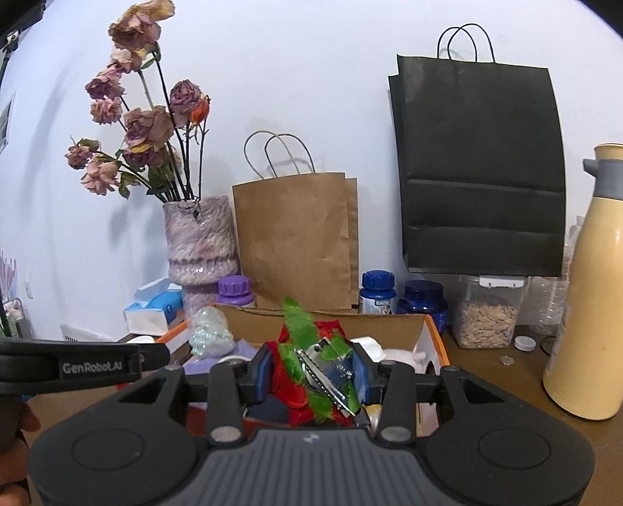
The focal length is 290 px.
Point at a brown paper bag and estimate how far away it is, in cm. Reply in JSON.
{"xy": [297, 224], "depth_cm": 44.5}
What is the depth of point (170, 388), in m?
0.073
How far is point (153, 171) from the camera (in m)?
0.436
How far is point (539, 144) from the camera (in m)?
0.278
